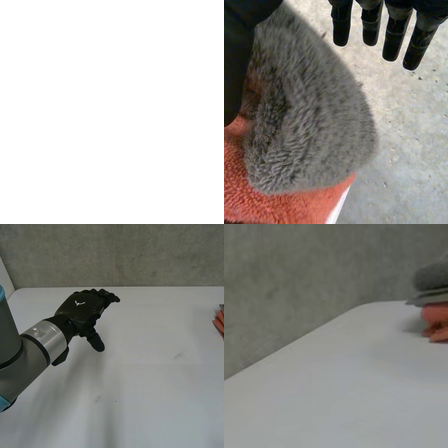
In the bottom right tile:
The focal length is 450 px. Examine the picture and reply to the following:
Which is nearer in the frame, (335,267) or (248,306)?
(248,306)

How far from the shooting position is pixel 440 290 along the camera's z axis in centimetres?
65.6

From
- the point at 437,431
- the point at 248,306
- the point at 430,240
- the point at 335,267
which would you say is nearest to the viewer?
the point at 437,431

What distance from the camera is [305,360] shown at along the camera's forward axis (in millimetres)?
757

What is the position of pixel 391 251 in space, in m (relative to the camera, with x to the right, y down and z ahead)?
(0.129, -0.203, 1.110)

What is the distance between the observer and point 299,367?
727mm

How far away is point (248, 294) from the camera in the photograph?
81.4 centimetres

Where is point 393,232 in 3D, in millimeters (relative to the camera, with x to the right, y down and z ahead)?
(134, -249, 1112)

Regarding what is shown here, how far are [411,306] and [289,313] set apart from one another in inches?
9.35

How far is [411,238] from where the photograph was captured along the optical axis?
1164 millimetres

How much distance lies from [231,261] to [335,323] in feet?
0.856

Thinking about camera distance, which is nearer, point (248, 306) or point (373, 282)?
point (248, 306)

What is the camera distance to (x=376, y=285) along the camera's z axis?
3.519 feet

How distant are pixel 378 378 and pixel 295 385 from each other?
130mm

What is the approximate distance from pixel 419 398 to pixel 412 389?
27mm

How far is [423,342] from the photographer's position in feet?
2.218

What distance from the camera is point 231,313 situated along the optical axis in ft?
2.591

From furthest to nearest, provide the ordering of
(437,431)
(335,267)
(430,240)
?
(430,240) → (335,267) → (437,431)

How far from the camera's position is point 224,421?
23.50 inches

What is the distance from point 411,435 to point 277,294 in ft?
1.615

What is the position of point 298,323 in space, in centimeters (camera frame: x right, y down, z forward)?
(-7.8, -2.6, 90.2)

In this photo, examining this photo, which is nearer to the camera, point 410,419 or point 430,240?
point 410,419

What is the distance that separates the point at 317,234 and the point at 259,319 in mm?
231
